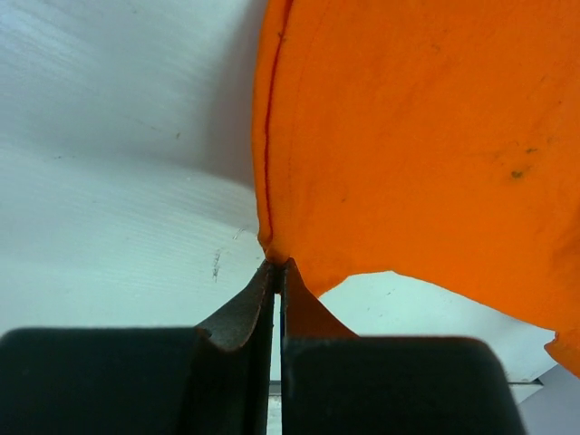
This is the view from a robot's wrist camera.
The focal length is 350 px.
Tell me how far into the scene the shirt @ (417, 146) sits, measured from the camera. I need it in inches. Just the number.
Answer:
8
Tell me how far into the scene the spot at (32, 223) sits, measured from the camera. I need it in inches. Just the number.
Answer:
6
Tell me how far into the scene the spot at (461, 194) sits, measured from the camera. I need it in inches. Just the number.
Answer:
9
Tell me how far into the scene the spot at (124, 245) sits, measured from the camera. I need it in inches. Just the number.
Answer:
7
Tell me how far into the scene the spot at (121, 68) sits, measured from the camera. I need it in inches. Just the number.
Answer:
5
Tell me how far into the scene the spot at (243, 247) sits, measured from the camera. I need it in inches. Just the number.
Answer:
8
